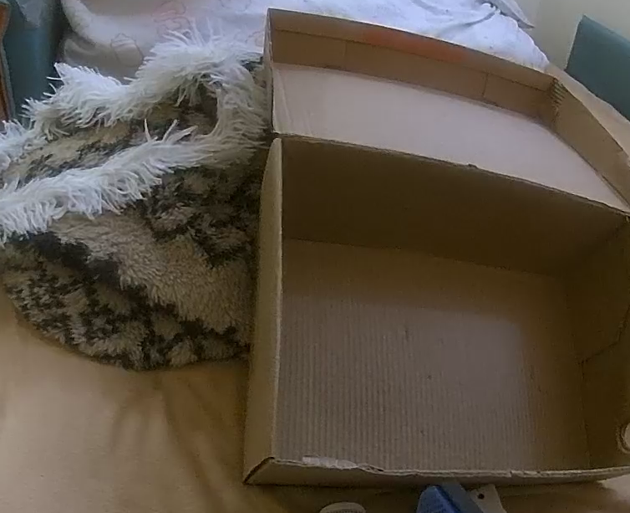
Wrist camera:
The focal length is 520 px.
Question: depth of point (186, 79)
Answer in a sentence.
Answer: The distance between the camera and point (186, 79) comes out to 33.5 cm.

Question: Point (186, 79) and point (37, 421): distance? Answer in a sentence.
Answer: In the real scene, point (186, 79) and point (37, 421) are separated by 24.8 cm, point to point.

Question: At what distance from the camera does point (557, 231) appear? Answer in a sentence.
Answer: The estimated depth of point (557, 231) from the camera is 36.2 cm.

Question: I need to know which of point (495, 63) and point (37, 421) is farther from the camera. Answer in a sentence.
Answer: Measured from the camera, the farther of point (495, 63) and point (37, 421) is point (495, 63).

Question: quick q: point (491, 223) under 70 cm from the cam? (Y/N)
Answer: Y.

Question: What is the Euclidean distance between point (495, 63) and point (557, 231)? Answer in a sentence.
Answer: The straight-line distance between point (495, 63) and point (557, 231) is 18.4 cm.

